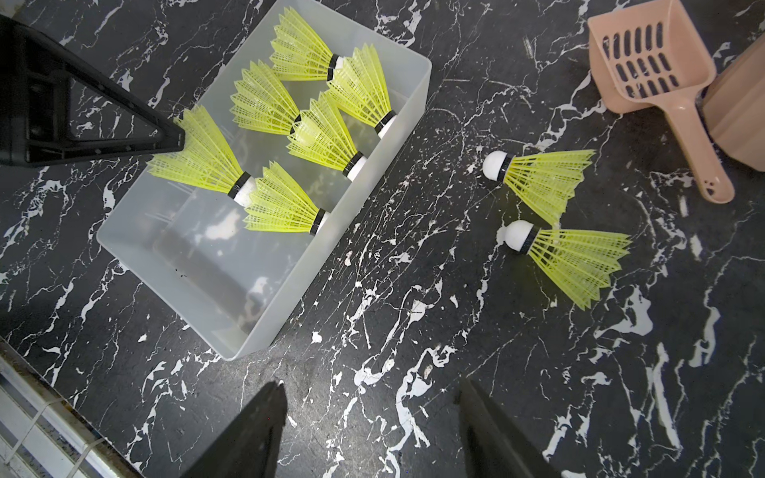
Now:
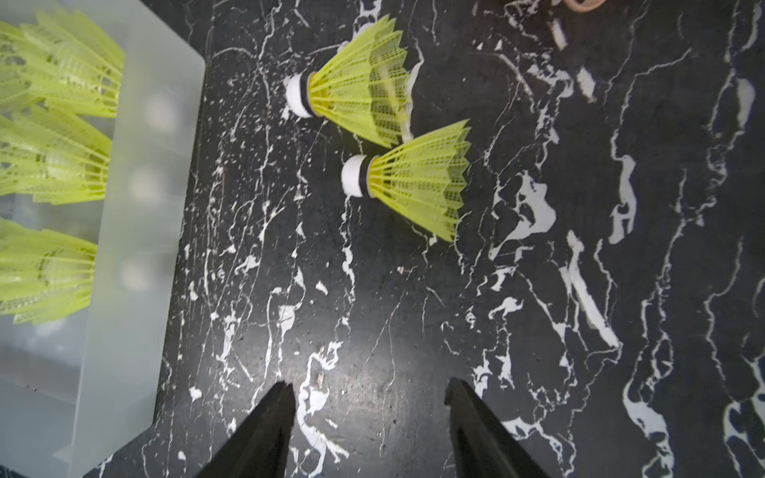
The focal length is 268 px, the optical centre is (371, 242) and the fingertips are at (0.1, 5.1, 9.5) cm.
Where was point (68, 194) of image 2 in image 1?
[310, 153]
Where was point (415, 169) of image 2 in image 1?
[587, 250]
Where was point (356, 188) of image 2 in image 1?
[519, 243]
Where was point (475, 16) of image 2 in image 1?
[627, 168]
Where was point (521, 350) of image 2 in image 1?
[600, 418]
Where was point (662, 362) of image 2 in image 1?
[711, 475]
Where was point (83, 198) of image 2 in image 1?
[318, 161]
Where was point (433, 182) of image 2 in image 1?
[603, 264]
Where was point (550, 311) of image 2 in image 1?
[631, 397]
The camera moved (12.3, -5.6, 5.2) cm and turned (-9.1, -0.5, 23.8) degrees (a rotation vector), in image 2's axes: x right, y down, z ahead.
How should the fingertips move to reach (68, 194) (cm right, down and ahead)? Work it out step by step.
In image 1: (310, 153)
Lens distortion: small
Corrected for the turn = (310, 153) rotated by (9.1, 0.5, -23.8) degrees = (267, 139)
Shift in x = 267 − 68 = 199 px
Pixels from centre = 267 − 371 = -104 px
Depth = (focal length × move right − pixels from centre × move ahead) ÷ shift = (268 × 12.3 − (-104) × 5.2) ÷ 199 = (3296.4 − (-540.8)) ÷ 199 = 3837.2 ÷ 199 = 19.3 cm
Right of the camera ≈ -21.9 cm
Down from the camera ≈ -3.3 cm
Offset = (right, down, depth) − fingertips = (-21.9, -3.3, 19.3) − (0.1, 5.1, 9.5) = (-22.0, -8.4, 9.8) cm
Between the fingers? no
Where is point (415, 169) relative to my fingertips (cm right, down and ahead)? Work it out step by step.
In image 1: (587, 250)
Lens distortion: small
Corrected for the turn = (587, 250) rotated by (9.1, 0.5, -23.8) degrees = (574, 116)
Shift in x = 574 − 415 = 159 px
Pixels from centre = 574 − 371 = 203 px
Depth = (focal length × move right − pixels from centre × move ahead) ÷ shift = (268 × 12.3 − 203 × 5.2) ÷ 159 = (3296.4 − 1055.6) ÷ 159 = 2240.8 ÷ 159 = 14.1 cm
Right of the camera ≈ 2.3 cm
Down from the camera ≈ -3.6 cm
Offset = (right, down, depth) − fingertips = (2.3, -3.6, 14.1) − (0.1, 5.1, 9.5) = (2.2, -8.7, 4.6) cm
Between the fingers? no
